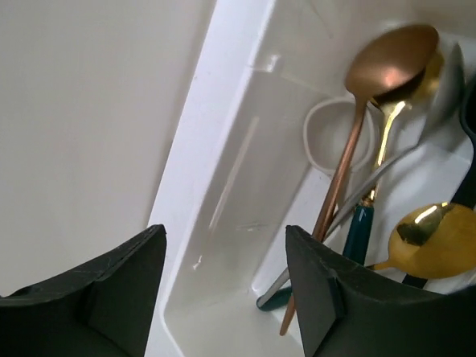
(1) For this frame, decide whether the end effector is aligned with the slim copper handle located at <325, 219> to within 1 inch. Return a boolean.
Solution: false
(2) does the copper spoon located at <400, 54> fall within 8 inches of gripper tips
Return a boolean.
Solution: true
